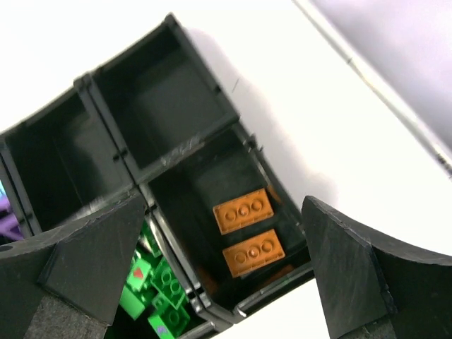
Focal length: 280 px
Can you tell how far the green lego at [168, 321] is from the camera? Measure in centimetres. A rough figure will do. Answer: The camera is 29 cm from the green lego at [168, 321].
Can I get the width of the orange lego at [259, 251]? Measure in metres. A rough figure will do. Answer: Close to 0.03 m.
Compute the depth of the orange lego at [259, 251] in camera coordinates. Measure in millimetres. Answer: About 311 mm.
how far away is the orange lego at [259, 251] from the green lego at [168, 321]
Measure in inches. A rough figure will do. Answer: They're about 5 in apart.
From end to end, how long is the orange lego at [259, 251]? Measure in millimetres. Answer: Roughly 63 mm at its longest.
